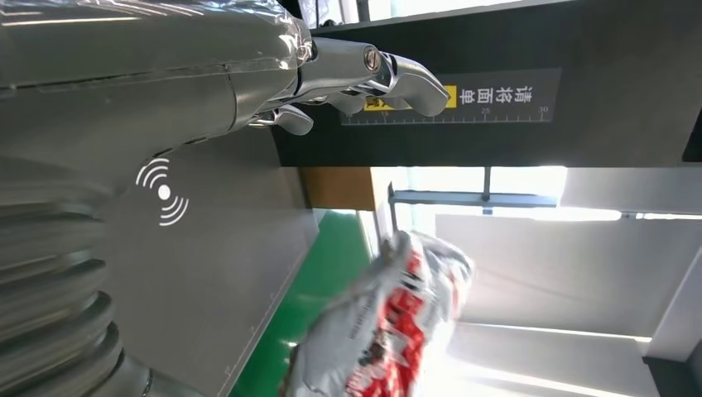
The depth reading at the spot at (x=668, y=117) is 29 cm.
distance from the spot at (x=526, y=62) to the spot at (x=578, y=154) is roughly 10 cm
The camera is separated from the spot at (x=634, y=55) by 28 cm.
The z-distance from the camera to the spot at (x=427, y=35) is 32 cm.
